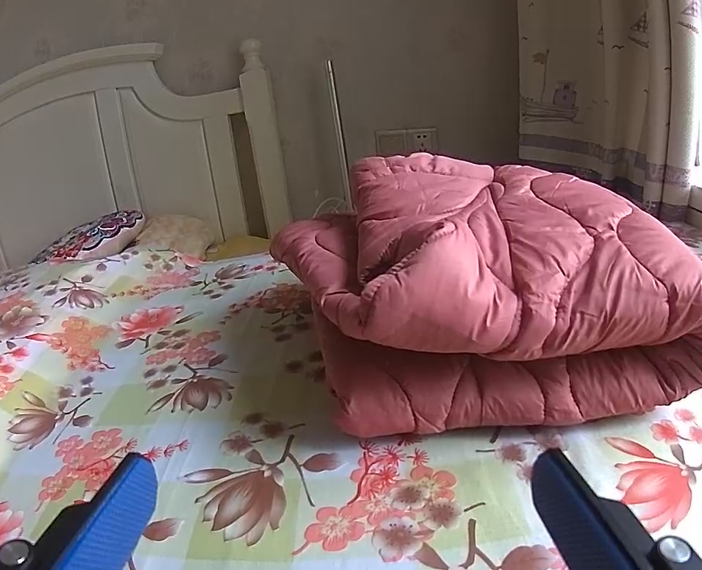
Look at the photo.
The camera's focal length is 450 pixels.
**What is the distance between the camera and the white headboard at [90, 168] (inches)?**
46.8 in.

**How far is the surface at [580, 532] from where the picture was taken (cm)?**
About 7.8 cm.

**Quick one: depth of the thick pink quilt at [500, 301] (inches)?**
It's roughly 8.2 in from the lens.

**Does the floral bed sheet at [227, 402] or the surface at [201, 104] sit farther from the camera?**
That would be the surface at [201, 104].

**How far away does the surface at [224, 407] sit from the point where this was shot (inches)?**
It's roughly 12.2 in from the lens.

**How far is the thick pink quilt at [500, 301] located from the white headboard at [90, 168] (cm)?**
About 135.6 cm, straight-line.

